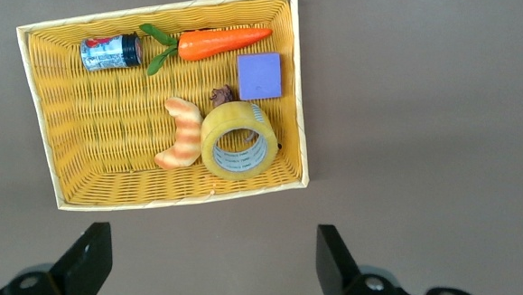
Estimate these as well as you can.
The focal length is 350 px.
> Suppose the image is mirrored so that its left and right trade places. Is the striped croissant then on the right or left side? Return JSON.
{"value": "right"}
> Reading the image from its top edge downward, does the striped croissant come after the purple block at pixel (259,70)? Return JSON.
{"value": "yes"}
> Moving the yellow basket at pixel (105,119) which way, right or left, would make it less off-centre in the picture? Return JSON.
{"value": "right"}
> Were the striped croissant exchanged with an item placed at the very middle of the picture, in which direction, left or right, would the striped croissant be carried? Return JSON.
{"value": "right"}
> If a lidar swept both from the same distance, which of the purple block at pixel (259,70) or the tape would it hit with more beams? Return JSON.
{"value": "the tape"}
